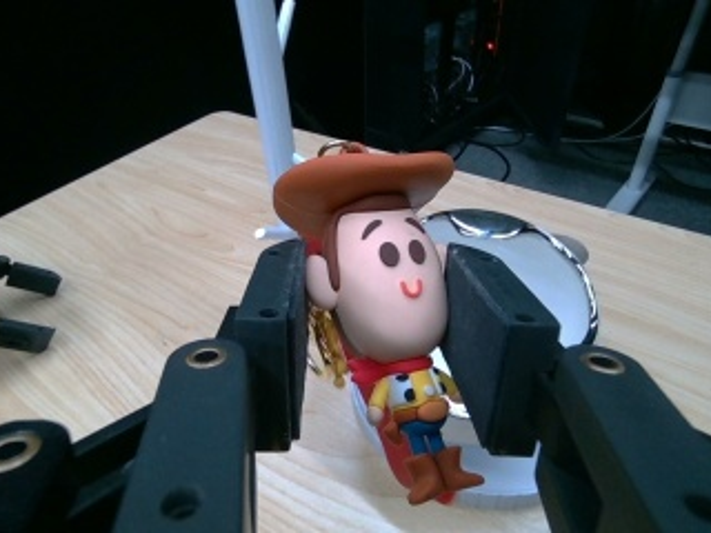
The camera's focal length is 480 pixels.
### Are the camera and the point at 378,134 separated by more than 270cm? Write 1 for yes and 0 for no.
0

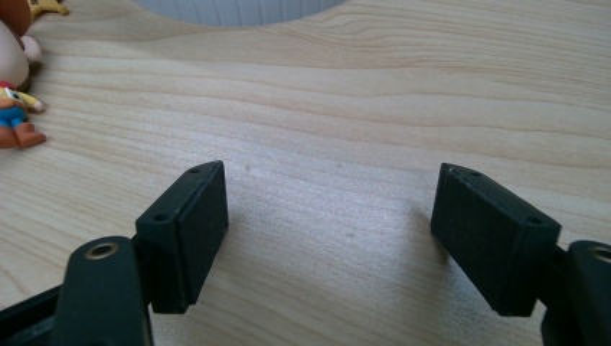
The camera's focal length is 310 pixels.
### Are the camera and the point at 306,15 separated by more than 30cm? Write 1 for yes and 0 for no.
0

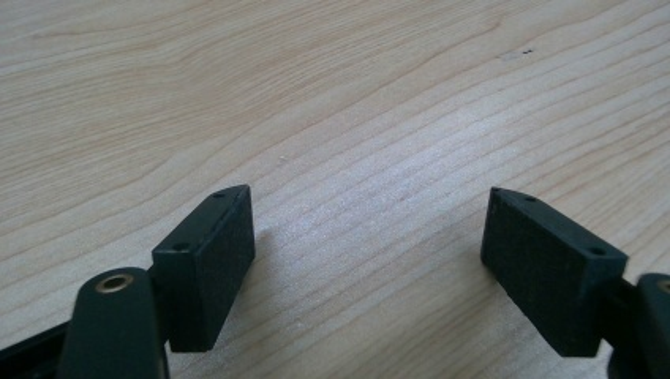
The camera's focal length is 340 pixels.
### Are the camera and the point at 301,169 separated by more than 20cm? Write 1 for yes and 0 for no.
0

